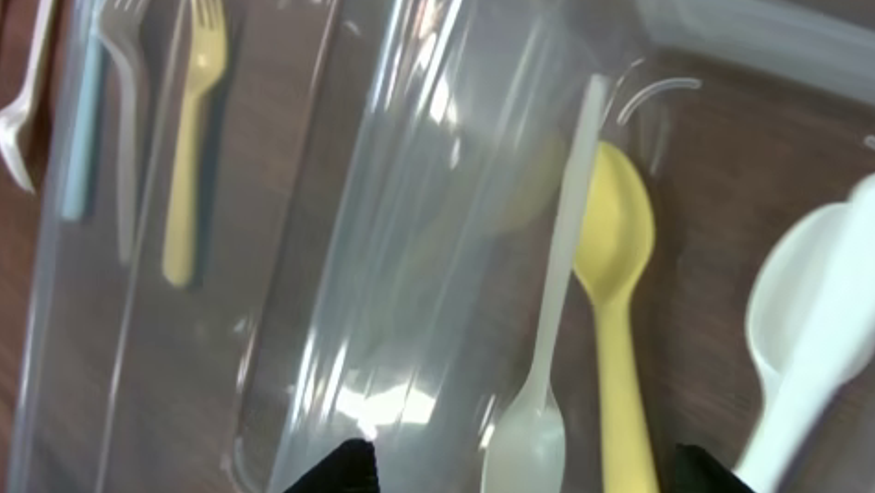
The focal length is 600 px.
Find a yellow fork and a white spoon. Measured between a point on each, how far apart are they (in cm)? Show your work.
Yellow fork: at (209, 39), depth ≈ 30.3 cm
White spoon: at (846, 259), depth ≈ 18.3 cm
Offset across the image ≈ 28.1 cm
Depth offset = 30.3 − 18.3 = 12.0 cm
Total distance = √(offset across the image² + depth offset²) = √(28.1² + 12.0²) = 30.6 cm
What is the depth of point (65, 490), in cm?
38.9
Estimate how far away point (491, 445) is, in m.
0.250
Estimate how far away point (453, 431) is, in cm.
25.8
